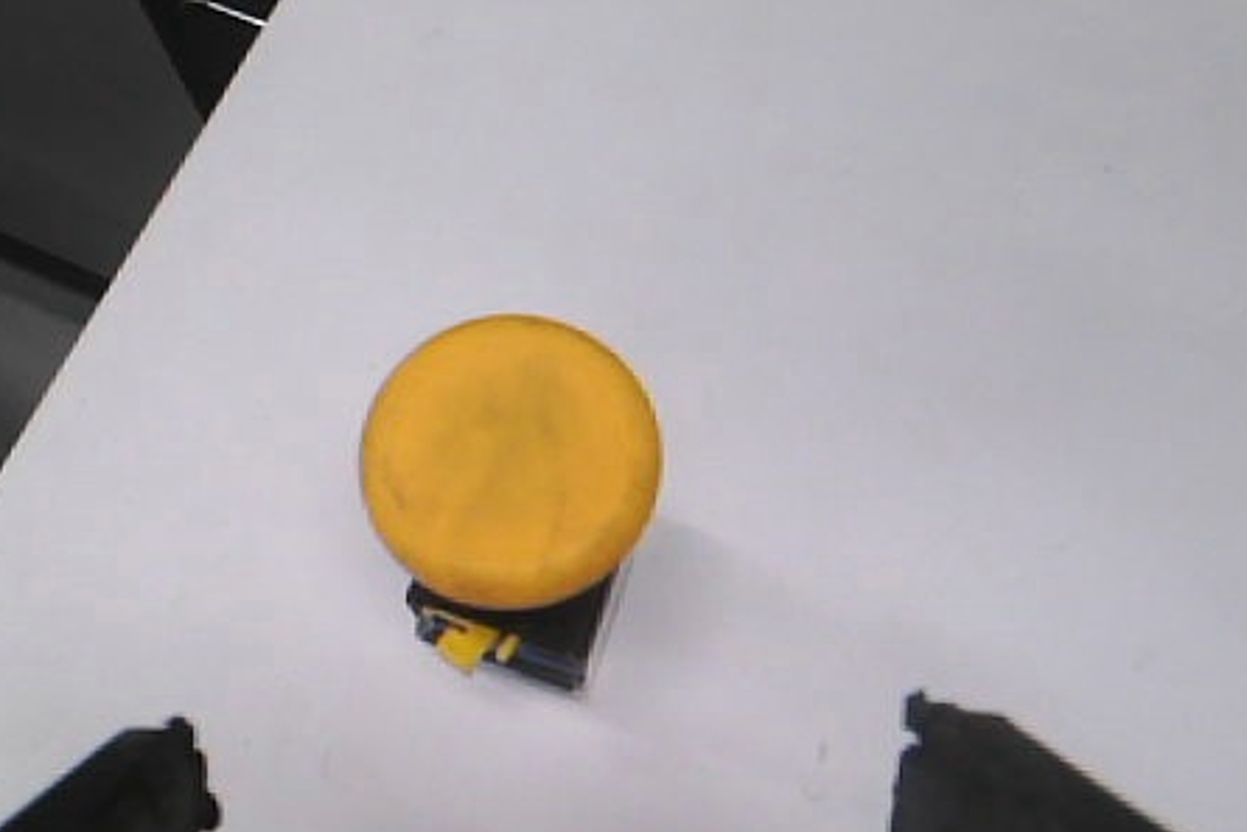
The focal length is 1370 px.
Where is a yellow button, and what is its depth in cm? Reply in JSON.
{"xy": [508, 441], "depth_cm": 17.1}
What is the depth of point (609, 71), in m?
0.274
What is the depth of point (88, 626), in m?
0.244
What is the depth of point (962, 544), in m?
0.240
